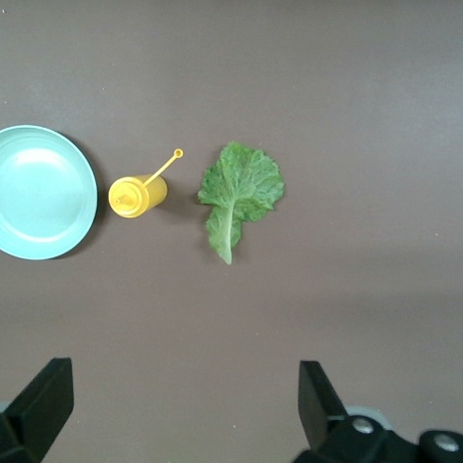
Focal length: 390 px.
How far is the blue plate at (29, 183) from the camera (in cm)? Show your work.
Physical span: about 19.7 cm
Edge pixels: (30, 126), (30, 258)
Apparent span = 258 - 126 = 132 px
Distance = focal length * physical span / apparent span = 390 * 19.7 / 132 = 58.2 cm
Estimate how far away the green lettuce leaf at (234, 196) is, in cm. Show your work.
Physical span: about 13.8 cm
Edge pixels: (208, 230), (266, 155)
Apparent span = sqrt((266 - 208)^2 + (230 - 155)^2) = 95 px
Distance = focal length * physical span / apparent span = 390 * 13.8 / 95 = 56.7 cm
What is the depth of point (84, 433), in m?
0.658
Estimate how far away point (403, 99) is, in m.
0.551
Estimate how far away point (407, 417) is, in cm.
63.3
